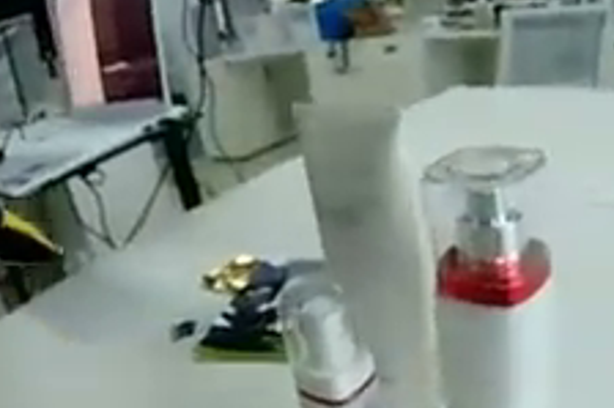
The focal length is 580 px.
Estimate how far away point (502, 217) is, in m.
0.195
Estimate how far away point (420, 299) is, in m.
0.242
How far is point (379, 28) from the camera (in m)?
2.857
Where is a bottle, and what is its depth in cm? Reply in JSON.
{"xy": [494, 272], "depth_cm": 19.9}
